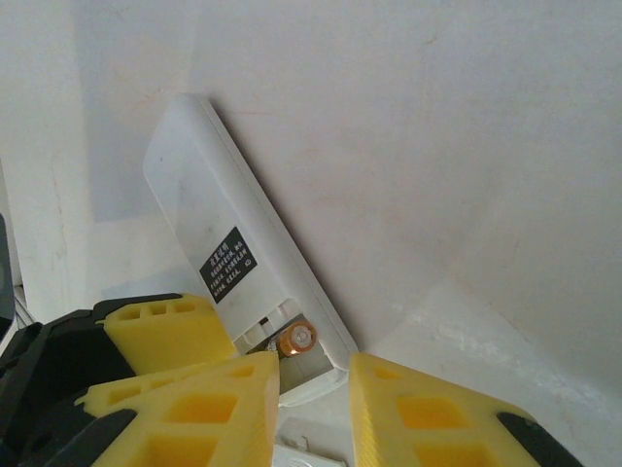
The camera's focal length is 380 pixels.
### I want the one farther from the camera, the spot at (94, 273) or the spot at (339, 310). Answer in a sentence.
Comparing the spot at (339, 310) and the spot at (94, 273), the more distant object is the spot at (94, 273).

### I want to know how far the remote control at (215, 204) is from the camera. (Unit: millimeters) A rough figure will do. Answer in a sentence.
The remote control at (215, 204) sits 148 millimetres from the camera.

### i need the depth for the spot at (379, 404)
(Unit: millimeters) A rough figure will do. Answer in a sentence.
The estimated depth of the spot at (379, 404) from the camera is 66 millimetres.

